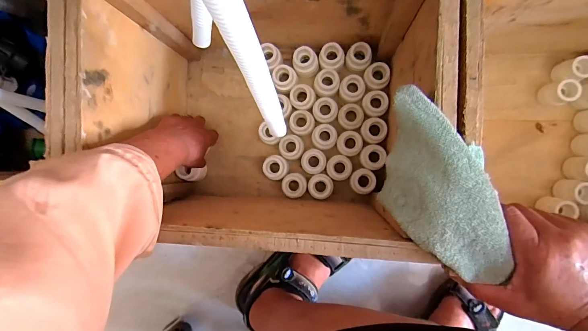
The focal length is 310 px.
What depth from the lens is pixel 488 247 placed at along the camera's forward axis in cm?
27.1

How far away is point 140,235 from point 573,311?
0.369 m

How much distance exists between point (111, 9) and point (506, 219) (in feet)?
1.611

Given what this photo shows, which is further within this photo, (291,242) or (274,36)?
(274,36)

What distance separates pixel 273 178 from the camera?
53.3 centimetres

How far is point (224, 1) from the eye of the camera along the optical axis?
143 millimetres

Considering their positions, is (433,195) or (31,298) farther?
(433,195)

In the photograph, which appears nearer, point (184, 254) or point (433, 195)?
point (433, 195)

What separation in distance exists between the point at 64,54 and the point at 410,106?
14.52 inches

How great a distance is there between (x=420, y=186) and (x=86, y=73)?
371 mm

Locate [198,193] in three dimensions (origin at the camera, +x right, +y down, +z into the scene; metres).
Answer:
(-0.179, 0.052, 0.586)

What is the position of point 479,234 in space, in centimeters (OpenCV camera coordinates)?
(16.0, 5.9, 26.9)

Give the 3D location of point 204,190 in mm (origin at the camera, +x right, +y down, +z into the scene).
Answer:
(-169, 47, 590)

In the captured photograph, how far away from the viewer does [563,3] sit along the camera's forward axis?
36.8 centimetres

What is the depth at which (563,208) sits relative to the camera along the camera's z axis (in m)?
0.504

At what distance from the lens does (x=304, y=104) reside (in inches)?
21.08

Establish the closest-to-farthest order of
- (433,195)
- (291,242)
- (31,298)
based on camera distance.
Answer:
(31,298) → (433,195) → (291,242)

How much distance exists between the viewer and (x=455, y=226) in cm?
27.3

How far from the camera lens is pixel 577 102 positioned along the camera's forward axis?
20.43 inches

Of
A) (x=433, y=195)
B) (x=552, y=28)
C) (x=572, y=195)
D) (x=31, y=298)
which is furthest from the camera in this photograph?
(x=572, y=195)

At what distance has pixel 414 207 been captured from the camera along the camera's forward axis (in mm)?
289

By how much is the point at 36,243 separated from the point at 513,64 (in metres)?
0.674

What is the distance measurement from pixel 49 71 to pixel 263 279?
1.326 ft
